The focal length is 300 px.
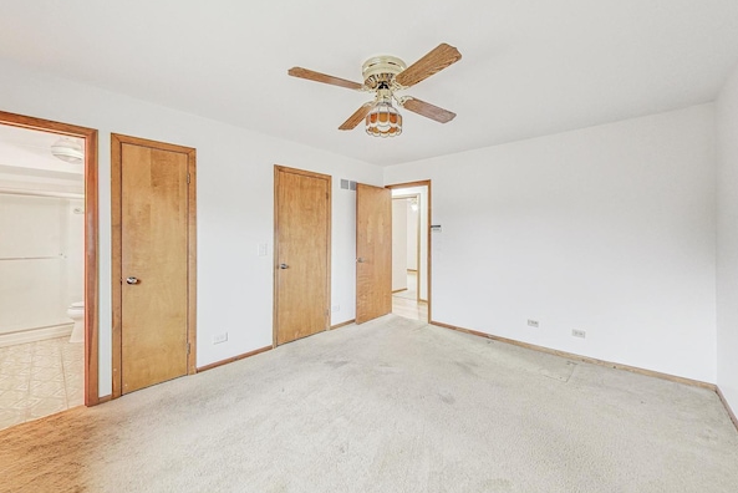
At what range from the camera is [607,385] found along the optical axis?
8.57 feet

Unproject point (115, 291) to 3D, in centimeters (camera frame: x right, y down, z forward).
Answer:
(-210, 38, 254)

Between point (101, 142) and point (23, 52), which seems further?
point (101, 142)

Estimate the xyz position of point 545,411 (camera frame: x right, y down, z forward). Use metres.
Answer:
(1.35, 1.26, 2.22)

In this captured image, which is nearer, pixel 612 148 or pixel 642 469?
pixel 642 469

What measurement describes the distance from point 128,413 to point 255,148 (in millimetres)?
2673

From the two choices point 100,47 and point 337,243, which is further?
point 337,243

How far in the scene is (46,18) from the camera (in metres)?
1.71

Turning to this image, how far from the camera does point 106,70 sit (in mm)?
2212

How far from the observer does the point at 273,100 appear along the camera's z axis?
2.63 m

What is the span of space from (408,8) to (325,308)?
3.44 meters

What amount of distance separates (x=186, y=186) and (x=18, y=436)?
82.9 inches

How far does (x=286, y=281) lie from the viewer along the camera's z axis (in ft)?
12.2

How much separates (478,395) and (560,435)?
2.10 ft

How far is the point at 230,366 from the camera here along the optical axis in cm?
310

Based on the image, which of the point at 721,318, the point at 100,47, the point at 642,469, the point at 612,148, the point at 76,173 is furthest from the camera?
the point at 76,173

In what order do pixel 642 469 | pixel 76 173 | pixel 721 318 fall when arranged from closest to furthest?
pixel 642 469, pixel 721 318, pixel 76 173

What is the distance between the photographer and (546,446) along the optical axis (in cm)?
184

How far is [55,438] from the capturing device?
1997 mm

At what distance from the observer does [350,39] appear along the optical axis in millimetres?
1798

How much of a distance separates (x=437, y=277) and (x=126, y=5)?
3.99 meters

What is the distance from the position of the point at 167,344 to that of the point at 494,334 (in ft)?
12.0

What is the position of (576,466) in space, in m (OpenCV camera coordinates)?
(1.21, 1.28, 1.67)
